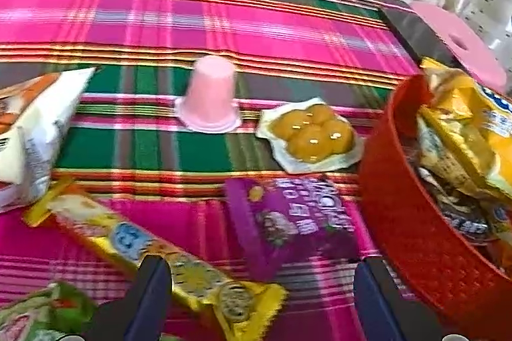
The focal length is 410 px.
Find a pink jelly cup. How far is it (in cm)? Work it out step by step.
Position in the image: (208, 107)
Edges: (201, 58), (209, 133)
Apparent span = √((209 − 201)² + (133 − 58)²) = 75 px
Physical span ≈ 5.1 cm
Depth = focal length × physical span / apparent span = 410 × 5.1 / 75 = 27.9 cm
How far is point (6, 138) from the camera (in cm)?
15.8
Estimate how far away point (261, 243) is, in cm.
19.5
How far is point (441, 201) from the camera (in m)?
0.219
